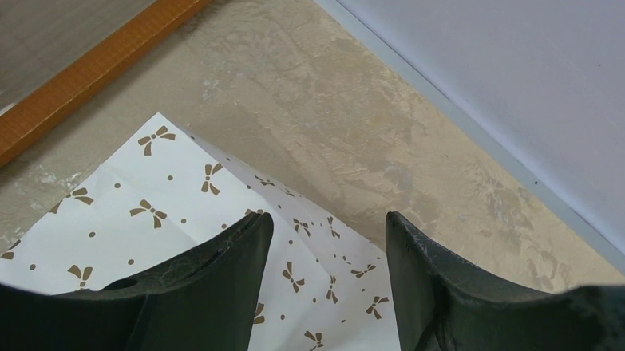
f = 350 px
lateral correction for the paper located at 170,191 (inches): left: 3.3
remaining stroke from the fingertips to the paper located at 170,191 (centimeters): 2.9
